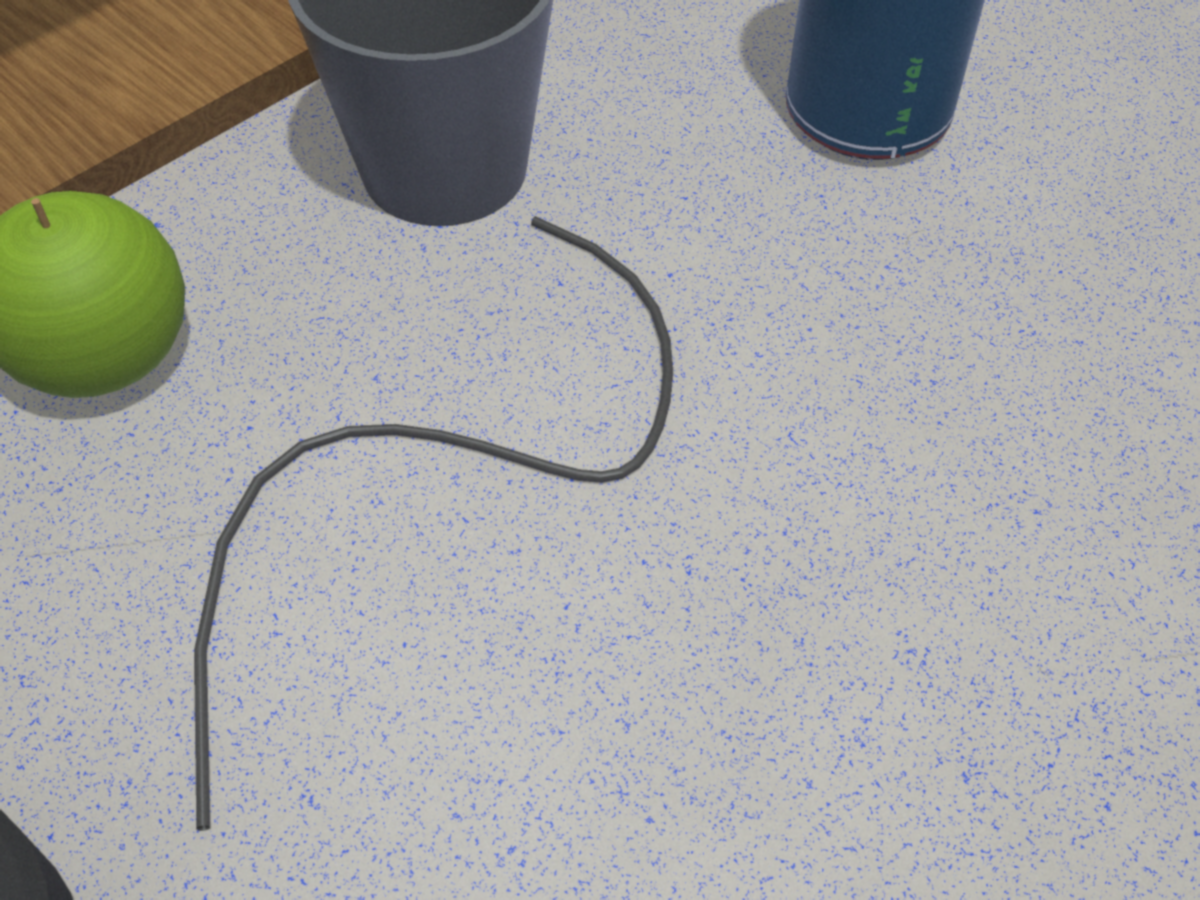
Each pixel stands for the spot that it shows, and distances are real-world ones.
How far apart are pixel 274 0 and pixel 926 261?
28.5 centimetres

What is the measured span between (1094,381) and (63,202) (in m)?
0.341

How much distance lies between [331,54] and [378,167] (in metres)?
0.052

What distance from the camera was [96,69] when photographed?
53.1 centimetres

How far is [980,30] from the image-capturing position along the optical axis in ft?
1.880

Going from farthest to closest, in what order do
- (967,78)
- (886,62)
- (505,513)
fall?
(967,78) → (886,62) → (505,513)

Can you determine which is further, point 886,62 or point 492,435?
point 886,62

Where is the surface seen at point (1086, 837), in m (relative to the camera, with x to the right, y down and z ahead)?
(0.131, 0.104, 0.366)

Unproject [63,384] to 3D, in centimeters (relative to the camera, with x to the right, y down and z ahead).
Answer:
(-16.8, -2.0, 42.5)

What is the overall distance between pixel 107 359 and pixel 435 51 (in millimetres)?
180

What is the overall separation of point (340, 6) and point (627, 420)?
18.3cm

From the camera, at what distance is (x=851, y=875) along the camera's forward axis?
0.359 meters

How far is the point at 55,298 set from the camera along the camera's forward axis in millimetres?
408

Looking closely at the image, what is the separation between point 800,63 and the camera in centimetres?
50.9

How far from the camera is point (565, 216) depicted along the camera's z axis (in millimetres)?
506

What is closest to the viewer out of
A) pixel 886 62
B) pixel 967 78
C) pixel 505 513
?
pixel 505 513

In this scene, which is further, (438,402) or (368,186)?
(368,186)

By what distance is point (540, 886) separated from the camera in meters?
0.357

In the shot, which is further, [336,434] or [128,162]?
[128,162]

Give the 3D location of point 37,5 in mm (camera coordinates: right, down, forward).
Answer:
(-230, -182, 555)

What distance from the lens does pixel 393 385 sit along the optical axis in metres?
0.458

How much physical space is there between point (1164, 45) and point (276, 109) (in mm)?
367

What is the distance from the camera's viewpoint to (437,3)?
19.83 inches
